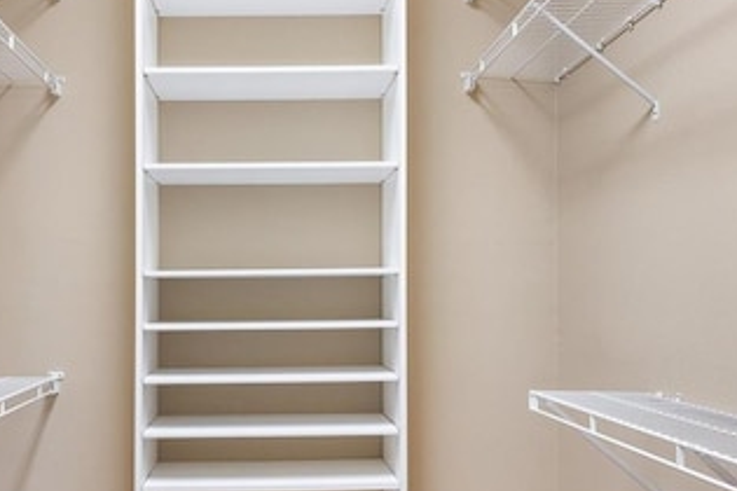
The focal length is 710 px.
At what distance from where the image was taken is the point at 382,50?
2425 mm

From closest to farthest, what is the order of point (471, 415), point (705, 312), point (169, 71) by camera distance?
point (705, 312) < point (169, 71) < point (471, 415)

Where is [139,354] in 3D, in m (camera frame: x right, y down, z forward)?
(-0.65, 0.31, 1.92)

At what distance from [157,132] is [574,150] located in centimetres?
132

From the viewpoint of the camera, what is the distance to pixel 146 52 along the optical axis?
6.86ft

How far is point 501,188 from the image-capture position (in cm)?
248

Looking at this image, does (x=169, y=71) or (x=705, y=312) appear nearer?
(x=705, y=312)

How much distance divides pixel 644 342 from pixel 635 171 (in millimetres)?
444

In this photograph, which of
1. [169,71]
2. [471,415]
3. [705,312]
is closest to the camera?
[705,312]

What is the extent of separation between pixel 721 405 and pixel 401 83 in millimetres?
1145

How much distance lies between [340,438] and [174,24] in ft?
4.77

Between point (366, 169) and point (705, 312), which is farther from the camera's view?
point (366, 169)

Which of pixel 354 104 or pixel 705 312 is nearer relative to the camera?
pixel 705 312

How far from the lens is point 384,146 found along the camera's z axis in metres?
2.33

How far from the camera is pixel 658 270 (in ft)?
6.09

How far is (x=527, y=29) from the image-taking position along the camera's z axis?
2127 mm

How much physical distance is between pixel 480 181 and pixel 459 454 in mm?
909

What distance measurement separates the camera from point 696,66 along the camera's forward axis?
174 cm

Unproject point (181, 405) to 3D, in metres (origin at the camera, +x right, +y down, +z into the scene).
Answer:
(-0.61, 0.52, 2.22)

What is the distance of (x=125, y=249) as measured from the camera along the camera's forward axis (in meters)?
2.25

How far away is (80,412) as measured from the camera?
217 centimetres

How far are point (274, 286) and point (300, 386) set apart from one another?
1.11 ft

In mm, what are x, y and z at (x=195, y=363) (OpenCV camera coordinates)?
(-564, 383, 2227)
